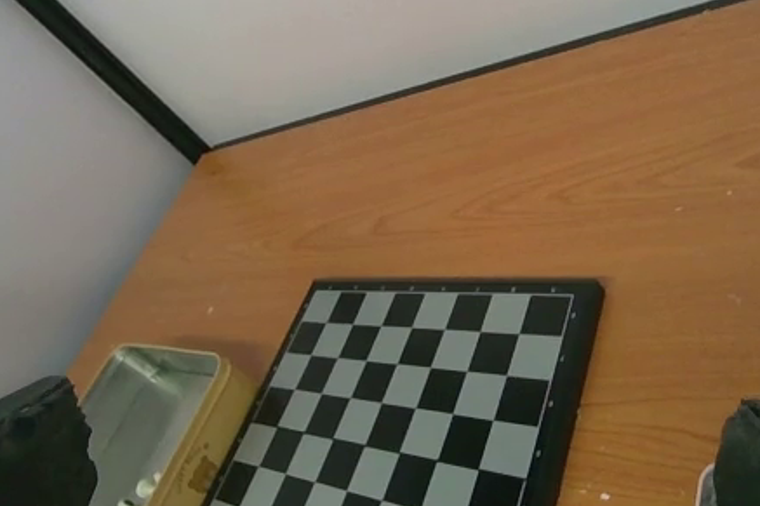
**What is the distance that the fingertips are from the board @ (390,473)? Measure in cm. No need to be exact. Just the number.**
39

